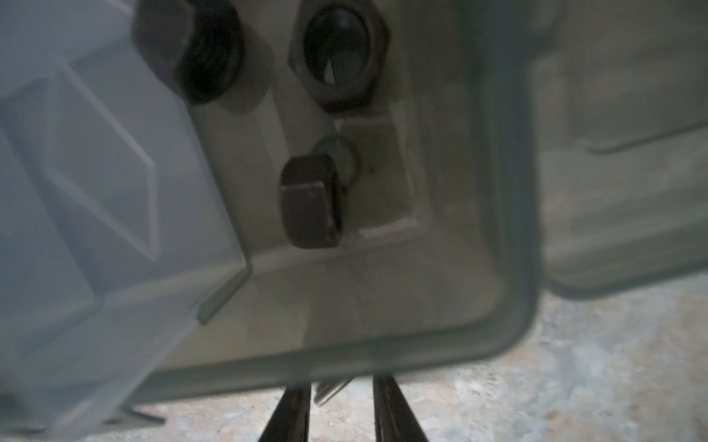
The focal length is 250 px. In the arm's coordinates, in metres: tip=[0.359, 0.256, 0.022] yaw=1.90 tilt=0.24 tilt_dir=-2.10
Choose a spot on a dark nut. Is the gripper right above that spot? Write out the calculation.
Dark nut: at (188, 35)
Where the gripper would land: (341, 368)
Error right in the picture ≈ -0.028 m
Error up in the picture ≈ 0.097 m
Picture right, in the arm's axes = (cos(yaw), sin(yaw)) = (cos(1.90), sin(1.90)) = (-0.323, 0.946)
Picture up, in the arm's axes = (-sin(yaw), cos(yaw)) = (-0.946, -0.323)
Move = error right * picture right + error up * picture up = -0.028 * (-0.323, 0.946) + 0.097 * (-0.946, -0.323) = (-0.083, -0.058) m
Goal = tip + move = (0.359, 0.256) + (-0.083, -0.058) = (0.276, 0.198) m
Distance to move = sqrt((-0.083)^2 + (-0.058)^2) = 0.101 m
Lined up (within 0.02 m)? 0.101 >= 0.02, so no
